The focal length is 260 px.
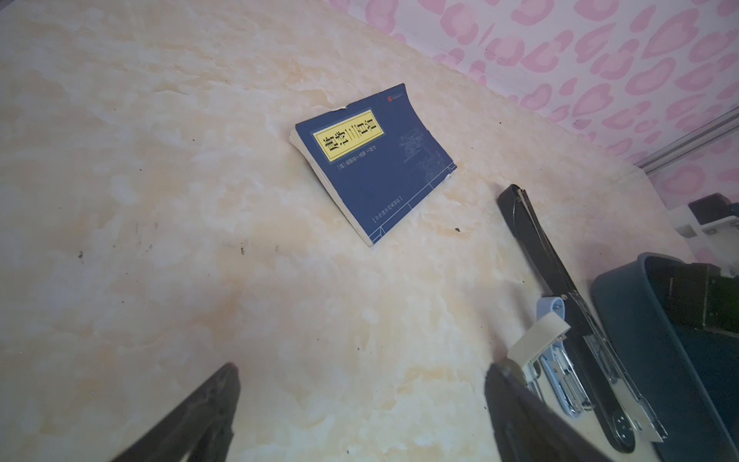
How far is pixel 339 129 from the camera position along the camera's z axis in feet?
0.89

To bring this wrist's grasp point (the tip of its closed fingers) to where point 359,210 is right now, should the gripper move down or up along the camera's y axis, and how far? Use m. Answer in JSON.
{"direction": "up", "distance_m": 0.069}

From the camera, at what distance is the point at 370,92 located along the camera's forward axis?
362mm

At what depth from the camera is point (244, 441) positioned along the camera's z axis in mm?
160

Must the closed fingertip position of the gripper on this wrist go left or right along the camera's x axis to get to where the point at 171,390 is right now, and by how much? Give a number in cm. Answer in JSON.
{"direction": "left", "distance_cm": 11.4}

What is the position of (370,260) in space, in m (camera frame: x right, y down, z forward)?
(0.009, 0.026, 0.248)

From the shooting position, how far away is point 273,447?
164 mm

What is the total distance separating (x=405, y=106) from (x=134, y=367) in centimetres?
35.6

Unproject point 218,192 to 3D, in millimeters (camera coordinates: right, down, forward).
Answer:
(-121, -31, 220)

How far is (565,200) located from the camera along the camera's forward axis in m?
0.45

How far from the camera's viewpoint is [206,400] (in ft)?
0.25

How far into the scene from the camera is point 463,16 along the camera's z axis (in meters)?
0.46

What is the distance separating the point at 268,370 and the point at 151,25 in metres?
0.34

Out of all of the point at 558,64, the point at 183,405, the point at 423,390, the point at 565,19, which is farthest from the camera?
the point at 558,64

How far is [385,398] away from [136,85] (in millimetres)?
332

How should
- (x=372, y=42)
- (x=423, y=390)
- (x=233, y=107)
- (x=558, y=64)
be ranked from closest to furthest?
(x=423, y=390), (x=233, y=107), (x=372, y=42), (x=558, y=64)

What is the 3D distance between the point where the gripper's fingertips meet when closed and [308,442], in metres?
0.12

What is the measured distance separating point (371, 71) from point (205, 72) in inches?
8.80

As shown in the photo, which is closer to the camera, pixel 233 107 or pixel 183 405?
pixel 183 405

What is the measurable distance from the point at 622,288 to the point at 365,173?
35.5 cm

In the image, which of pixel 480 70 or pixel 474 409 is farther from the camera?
pixel 480 70

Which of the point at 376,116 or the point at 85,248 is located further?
the point at 376,116

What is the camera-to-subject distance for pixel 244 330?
0.606 feet

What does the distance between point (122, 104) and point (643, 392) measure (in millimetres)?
607

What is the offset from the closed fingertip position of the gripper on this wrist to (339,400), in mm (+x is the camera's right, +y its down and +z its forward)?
(-14, 65, 95)

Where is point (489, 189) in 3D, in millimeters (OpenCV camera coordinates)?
(186, -55, 372)

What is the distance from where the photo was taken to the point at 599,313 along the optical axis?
34.9cm
